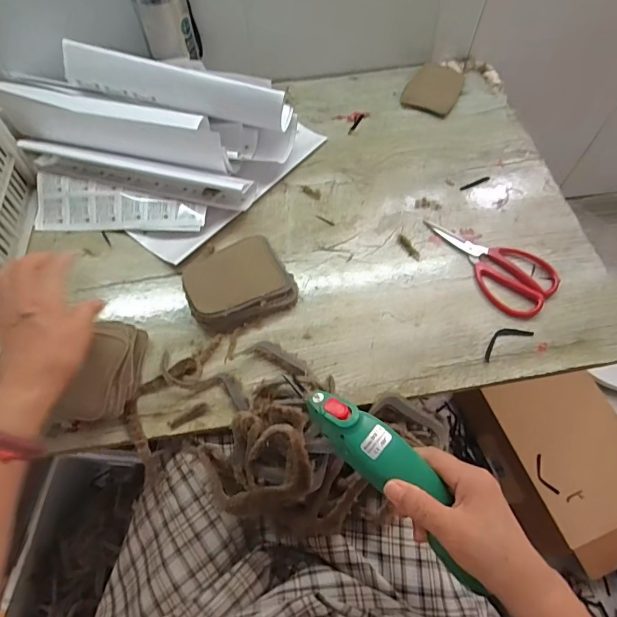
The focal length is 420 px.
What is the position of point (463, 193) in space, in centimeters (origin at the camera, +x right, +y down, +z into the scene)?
(23.8, -17.8, 65.4)

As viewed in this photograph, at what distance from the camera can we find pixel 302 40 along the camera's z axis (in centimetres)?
76.7

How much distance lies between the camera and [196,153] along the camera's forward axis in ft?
2.017

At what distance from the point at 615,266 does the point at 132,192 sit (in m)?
1.230

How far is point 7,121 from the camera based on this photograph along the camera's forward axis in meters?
0.655

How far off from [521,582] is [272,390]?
281 mm

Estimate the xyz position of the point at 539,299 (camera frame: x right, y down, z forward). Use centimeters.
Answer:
(30.2, -1.2, 55.4)

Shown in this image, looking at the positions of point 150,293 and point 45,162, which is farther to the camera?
point 45,162

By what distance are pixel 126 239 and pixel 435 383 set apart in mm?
469

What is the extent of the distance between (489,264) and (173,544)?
20.35 inches

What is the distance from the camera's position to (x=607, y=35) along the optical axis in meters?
0.903

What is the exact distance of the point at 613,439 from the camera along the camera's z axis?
88.7cm

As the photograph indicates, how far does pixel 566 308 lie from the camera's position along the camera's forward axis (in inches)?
21.69

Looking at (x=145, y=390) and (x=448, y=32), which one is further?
(x=448, y=32)

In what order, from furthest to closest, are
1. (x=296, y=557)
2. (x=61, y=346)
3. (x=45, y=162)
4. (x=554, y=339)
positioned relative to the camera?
(x=45, y=162) > (x=554, y=339) > (x=296, y=557) > (x=61, y=346)

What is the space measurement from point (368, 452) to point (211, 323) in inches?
10.40

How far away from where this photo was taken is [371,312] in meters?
0.551

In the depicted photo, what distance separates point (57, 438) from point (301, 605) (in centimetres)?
31.7

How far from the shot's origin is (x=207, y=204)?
0.612 m

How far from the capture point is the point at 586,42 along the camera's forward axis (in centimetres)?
92.8

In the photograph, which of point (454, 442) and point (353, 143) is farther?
point (454, 442)

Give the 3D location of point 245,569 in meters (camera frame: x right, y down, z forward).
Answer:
(-0.066, 0.273, 0.444)

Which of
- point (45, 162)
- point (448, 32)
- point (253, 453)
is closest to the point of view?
point (253, 453)
